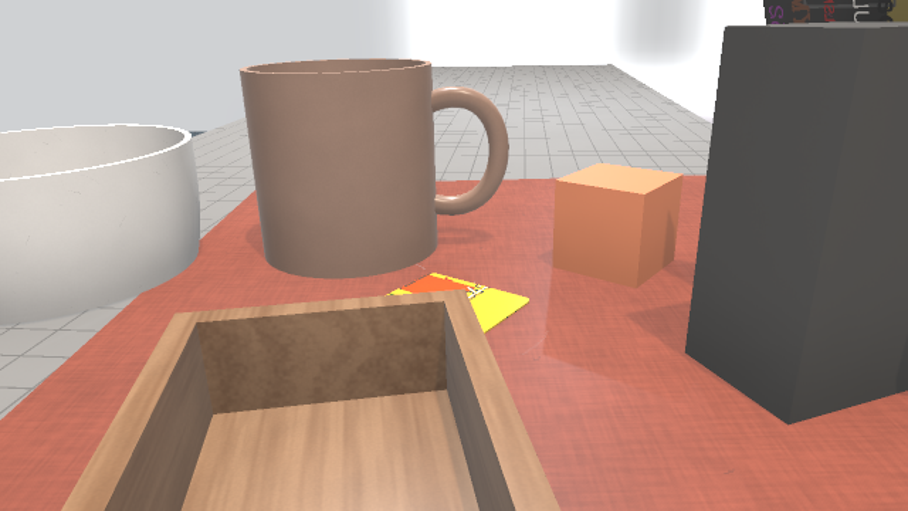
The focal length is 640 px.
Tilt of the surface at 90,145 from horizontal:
89 degrees
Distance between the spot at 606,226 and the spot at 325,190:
12.3 centimeters
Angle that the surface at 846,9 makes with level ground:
70 degrees
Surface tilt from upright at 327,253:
0 degrees
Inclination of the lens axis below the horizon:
21 degrees
